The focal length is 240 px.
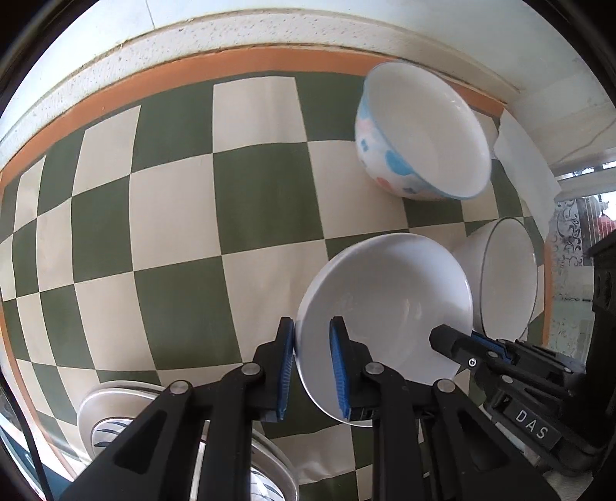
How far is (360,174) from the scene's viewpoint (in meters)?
0.178

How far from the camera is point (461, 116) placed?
0.138 meters

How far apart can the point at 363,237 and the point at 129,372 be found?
224mm

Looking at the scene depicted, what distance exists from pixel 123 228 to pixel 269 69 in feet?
0.626

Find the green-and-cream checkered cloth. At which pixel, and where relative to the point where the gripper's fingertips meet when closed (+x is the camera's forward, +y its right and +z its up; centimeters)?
[173, 216], offset (2.0, -9.9, 6.8)

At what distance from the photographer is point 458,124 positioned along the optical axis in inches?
5.64

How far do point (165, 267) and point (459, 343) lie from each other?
8.03 inches

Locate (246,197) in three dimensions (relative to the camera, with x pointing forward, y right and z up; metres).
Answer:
(0.161, -0.046, 0.046)

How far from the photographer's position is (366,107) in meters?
0.115

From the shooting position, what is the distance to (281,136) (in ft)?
0.547

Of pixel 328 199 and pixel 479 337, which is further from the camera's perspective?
pixel 328 199

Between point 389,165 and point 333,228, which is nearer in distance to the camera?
point 389,165

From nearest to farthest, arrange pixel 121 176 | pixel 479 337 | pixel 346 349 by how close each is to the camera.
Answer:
pixel 346 349 < pixel 479 337 < pixel 121 176

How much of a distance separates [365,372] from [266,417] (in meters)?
0.038

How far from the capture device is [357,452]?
17.2cm

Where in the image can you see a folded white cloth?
(528,162)

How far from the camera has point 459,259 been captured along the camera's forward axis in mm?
162

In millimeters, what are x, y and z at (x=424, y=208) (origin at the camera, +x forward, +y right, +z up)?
(189, 103, 47)

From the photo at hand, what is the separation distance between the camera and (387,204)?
182mm
